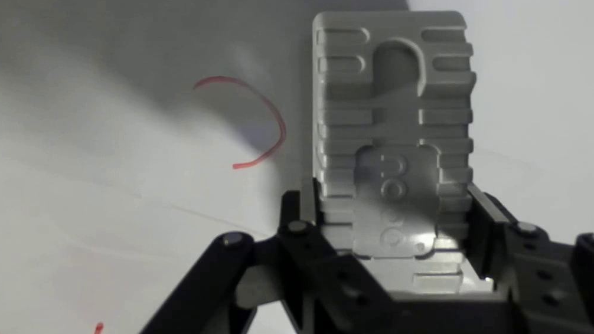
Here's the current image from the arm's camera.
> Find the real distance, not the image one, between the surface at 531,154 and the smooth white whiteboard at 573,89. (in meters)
Around 0.035 meters.
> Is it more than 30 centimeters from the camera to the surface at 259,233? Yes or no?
No
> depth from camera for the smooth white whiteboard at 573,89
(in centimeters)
Its depth is about 19.4 centimeters.
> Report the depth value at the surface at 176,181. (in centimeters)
18.7 centimeters.
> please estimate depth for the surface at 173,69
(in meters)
I'd say 0.176 meters.
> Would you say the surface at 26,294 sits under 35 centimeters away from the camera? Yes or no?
Yes
